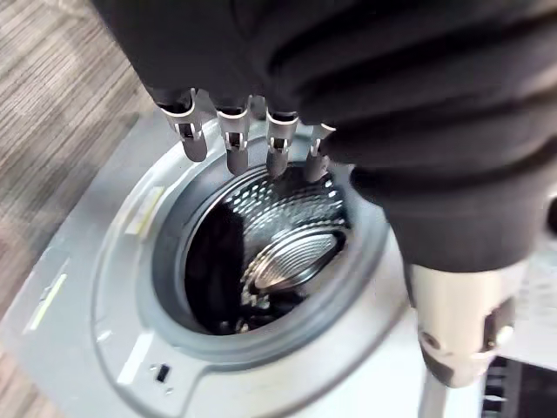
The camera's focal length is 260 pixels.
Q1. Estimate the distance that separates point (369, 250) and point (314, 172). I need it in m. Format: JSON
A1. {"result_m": 0.090}

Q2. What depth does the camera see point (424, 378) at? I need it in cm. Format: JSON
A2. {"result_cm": 16.7}

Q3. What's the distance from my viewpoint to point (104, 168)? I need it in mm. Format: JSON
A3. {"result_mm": 579}

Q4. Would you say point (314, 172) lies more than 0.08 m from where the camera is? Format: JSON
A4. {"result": true}

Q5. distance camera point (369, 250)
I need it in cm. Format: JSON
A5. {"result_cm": 23.2}

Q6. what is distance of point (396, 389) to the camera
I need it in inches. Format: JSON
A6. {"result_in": 6.7}

